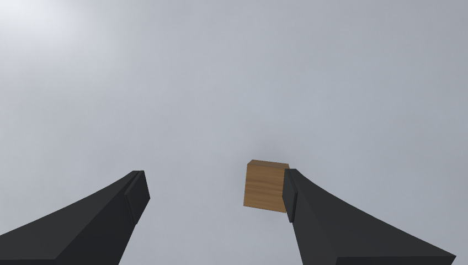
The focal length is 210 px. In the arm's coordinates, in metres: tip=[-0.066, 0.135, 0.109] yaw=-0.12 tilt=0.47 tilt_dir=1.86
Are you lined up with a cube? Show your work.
Cube: pixel (265, 185)
Going straight down, the gripper lands at: (242, 162)
Error right in the image ≈ 0.020 m
Error up in the image ≈ -0.012 m
Image right, in the arm's axes = (cos(yaw), sin(yaw)) = (cos(-0.12), sin(-0.12)) = (0.993, -0.120)
Image up, in the arm's axes = (-sin(yaw), cos(yaw)) = (0.120, 0.993)
Move = error right × image right + error up × image up = 0.020 × (0.993, -0.120) + (-0.012) × (0.120, 0.993) = (0.018, -0.014) m
Goal = tip + move = (-0.066, 0.135) + (0.018, -0.014) = (-0.048, 0.121) m
Distance to move = √(0.018² + (-0.014)²) = 0.023 m
Lined up (within 0.02 m)? 0.023 ≥ 0.02, so no
